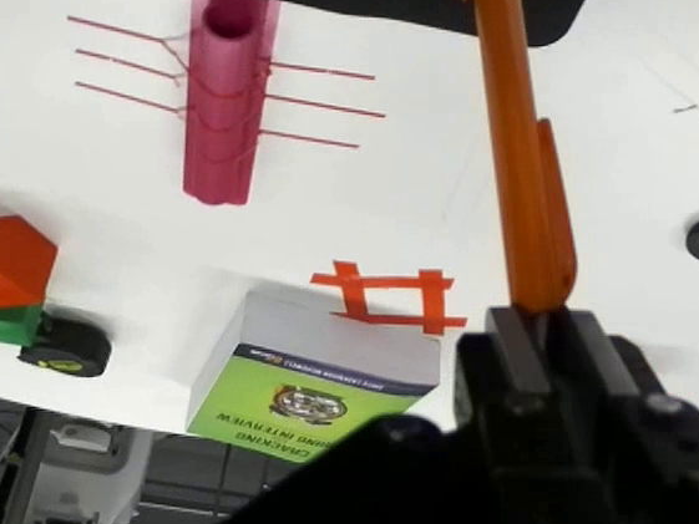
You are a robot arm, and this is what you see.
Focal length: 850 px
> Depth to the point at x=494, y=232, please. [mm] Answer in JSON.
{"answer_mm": 586}
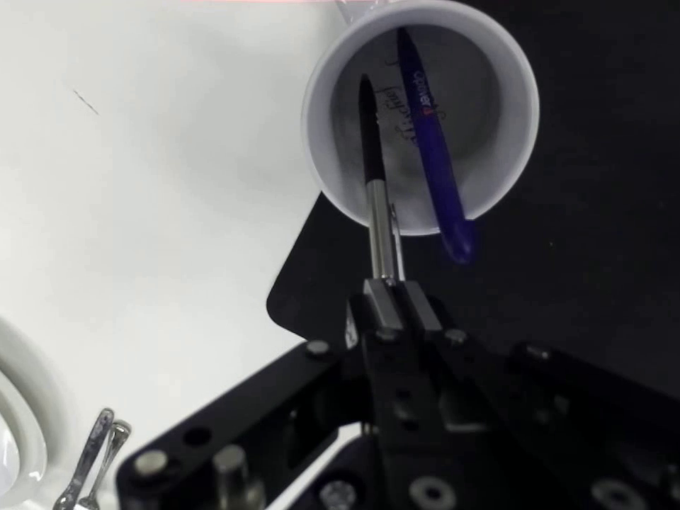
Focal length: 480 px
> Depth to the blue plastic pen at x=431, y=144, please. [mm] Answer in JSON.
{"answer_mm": 207}
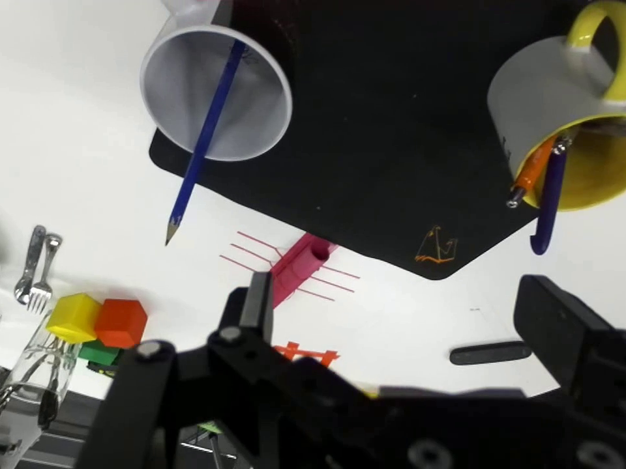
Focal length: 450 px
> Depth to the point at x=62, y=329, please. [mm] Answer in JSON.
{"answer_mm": 600}
